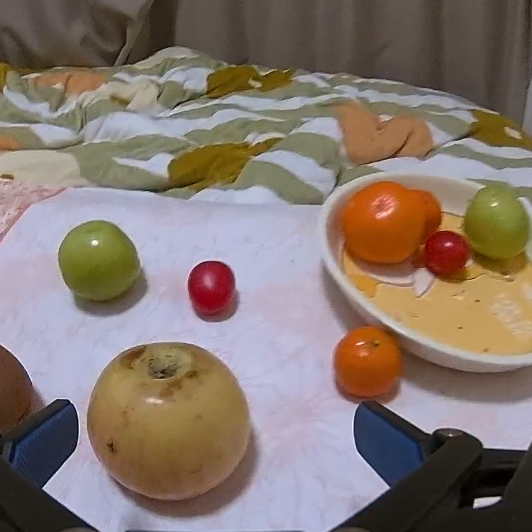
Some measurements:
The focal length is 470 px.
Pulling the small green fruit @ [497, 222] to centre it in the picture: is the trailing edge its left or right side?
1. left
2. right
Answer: 2. right
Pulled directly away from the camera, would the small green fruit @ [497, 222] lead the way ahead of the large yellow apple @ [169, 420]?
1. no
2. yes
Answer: 2. yes
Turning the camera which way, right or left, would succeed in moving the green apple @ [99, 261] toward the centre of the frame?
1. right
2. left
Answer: 2. left
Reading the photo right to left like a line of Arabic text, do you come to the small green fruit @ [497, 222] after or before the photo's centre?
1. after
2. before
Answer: 2. before
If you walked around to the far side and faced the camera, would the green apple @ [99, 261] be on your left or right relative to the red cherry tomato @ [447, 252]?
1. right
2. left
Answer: 1. right
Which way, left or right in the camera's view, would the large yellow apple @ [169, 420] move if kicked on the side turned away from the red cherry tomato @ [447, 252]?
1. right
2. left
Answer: 1. right
